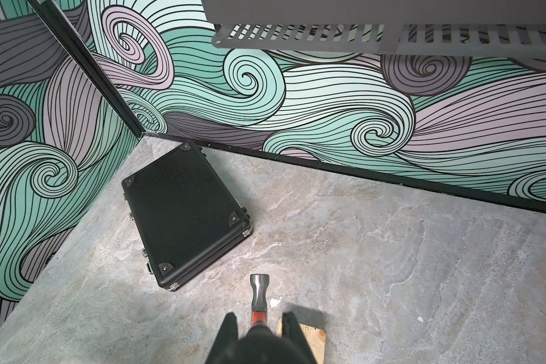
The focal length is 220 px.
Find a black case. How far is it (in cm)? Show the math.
Pixel: (191, 220)
Opposite edges: (142, 240), (222, 182)
Span in the image = √((222 − 142)² + (240 − 182)²) = 99 px
Real span ≈ 20.5 cm
Distance from the camera = focal length × real span / span in the image = 220 × 20.5 / 99 = 45.6 cm
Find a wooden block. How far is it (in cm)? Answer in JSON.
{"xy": [316, 335], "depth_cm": 35.9}
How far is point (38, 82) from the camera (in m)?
0.528
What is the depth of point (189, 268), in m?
0.438
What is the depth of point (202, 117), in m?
0.634
